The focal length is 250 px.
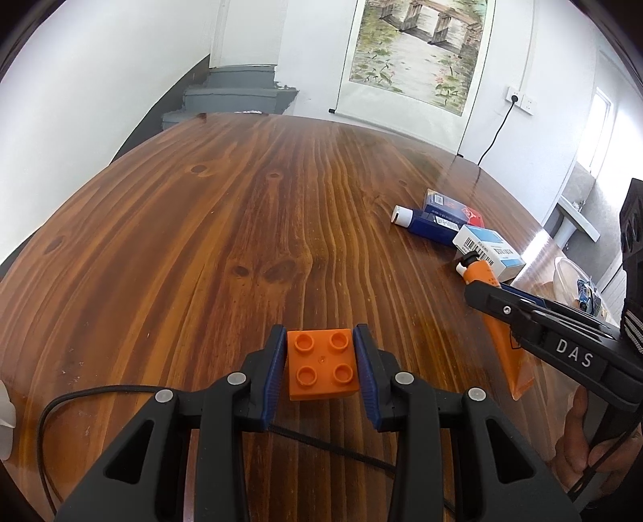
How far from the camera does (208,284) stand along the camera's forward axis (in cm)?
16.4

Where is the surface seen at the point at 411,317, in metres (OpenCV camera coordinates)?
(0.070, 0.037, 0.173)

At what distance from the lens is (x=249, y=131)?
45.6 cm

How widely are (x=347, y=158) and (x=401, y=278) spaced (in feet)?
0.923

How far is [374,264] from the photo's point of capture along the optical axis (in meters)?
0.210

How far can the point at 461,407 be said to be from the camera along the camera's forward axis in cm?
6.3

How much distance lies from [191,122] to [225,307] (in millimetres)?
591

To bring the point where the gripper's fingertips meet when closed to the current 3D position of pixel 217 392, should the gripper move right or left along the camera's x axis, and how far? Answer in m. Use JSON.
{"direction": "left", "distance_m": 0.032}

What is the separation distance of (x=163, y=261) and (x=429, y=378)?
0.214 m

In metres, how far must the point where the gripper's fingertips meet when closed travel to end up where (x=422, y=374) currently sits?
0.078

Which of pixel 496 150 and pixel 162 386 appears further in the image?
pixel 496 150

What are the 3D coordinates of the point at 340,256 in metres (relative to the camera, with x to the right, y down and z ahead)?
(0.020, -0.010, 0.208)

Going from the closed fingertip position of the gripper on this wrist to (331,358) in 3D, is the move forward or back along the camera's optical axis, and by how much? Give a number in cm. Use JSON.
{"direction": "back", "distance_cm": 2.7}

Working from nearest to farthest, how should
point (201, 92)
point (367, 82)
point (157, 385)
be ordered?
point (157, 385) < point (367, 82) < point (201, 92)

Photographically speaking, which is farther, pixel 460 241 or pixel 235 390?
pixel 460 241

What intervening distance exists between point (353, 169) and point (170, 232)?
28.1 cm

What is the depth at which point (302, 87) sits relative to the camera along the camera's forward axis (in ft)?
4.005

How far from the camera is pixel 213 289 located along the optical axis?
0.533 feet

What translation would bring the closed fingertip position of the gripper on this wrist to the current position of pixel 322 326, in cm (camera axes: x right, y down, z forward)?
(0.3, 0.3, 2.6)

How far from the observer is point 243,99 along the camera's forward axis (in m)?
1.223

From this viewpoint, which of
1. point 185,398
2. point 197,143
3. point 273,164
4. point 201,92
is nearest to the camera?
point 185,398

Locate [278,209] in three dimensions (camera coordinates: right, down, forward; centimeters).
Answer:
(-4.0, -6.0, 24.6)

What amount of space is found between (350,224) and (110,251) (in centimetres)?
23.8

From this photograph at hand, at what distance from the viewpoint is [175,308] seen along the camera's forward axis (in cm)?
14.5

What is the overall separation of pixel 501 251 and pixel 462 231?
5.1 cm

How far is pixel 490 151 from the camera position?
0.930m

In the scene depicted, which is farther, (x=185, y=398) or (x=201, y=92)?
(x=201, y=92)
